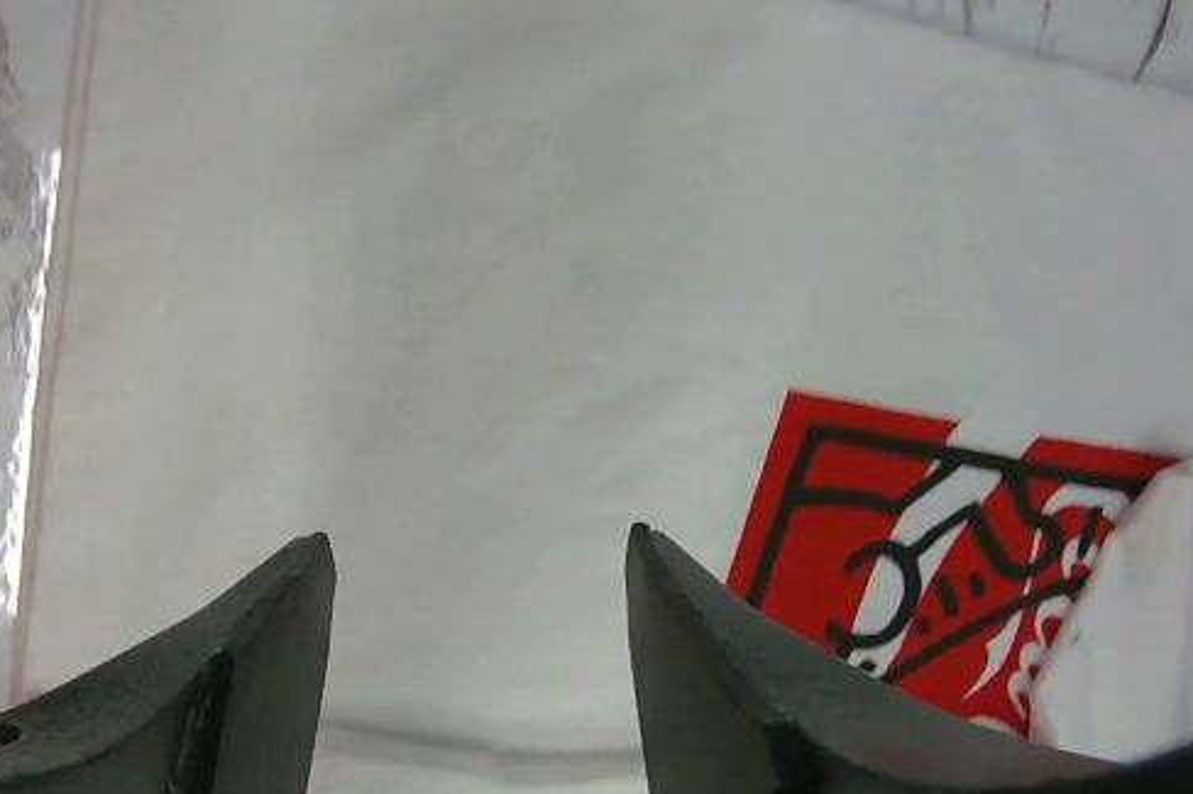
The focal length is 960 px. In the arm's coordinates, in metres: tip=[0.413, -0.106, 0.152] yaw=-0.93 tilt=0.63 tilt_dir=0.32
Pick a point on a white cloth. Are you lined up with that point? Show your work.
White cloth: at (485, 199)
Going straight down, the gripper lands at: (372, 365)
Offset right in the picture ≈ 0.034 m
Offset up in the picture ≈ 0.047 m
Picture right, in the arm's axes = (cos(yaw), sin(yaw)) = (cos(-0.93), sin(-0.93)) = (0.598, -0.802)
Picture up, in the arm's axes = (-sin(yaw), cos(yaw)) = (0.802, 0.598)
Move = offset right * picture right + offset up * picture up = 0.034 * (0.598, -0.802) + 0.047 * (0.802, 0.598) = (0.058, 0.001) m
Goal = tip + move = (0.413, -0.106) + (0.058, 0.001) = (0.471, -0.105) m
Distance to move = sqrt(0.058^2 + 0.001^2) = 0.058 m
Lined up (within 0.02 m)? 0.058 >= 0.02, so no
